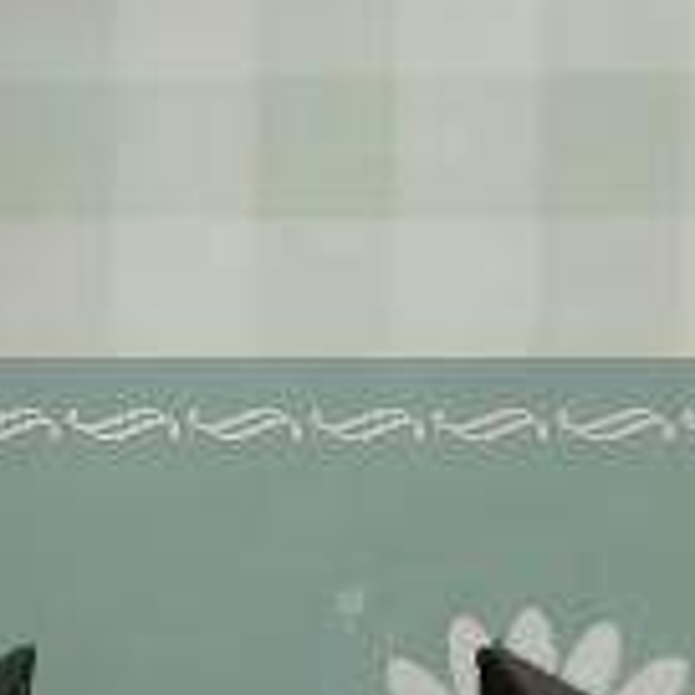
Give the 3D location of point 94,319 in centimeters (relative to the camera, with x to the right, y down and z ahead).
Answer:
(-7.3, -0.8, 33.6)

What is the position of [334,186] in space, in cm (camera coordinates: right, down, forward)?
(-0.4, -4.6, 34.0)

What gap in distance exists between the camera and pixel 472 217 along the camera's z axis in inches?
13.49

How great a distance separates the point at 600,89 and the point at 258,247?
4.16 inches

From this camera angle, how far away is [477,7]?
0.34 metres

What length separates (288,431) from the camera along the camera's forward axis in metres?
0.34

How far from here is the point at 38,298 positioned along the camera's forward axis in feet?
1.10

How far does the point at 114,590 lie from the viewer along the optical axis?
1.096 ft

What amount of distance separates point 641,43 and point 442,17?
0.184 feet

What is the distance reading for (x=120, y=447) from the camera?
0.34 meters

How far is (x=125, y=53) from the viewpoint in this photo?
33.7cm

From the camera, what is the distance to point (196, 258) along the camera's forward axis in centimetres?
33.8

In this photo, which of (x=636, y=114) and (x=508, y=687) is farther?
(x=636, y=114)

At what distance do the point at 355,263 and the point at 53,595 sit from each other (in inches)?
5.14

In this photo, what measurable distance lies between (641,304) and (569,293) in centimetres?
2.0

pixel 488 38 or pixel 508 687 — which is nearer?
pixel 508 687

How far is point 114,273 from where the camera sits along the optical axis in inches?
13.24

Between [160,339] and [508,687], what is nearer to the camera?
[508,687]

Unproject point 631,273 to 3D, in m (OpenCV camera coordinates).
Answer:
(0.080, -0.021, 0.345)

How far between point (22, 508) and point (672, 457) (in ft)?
0.62

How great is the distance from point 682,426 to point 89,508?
6.79 inches
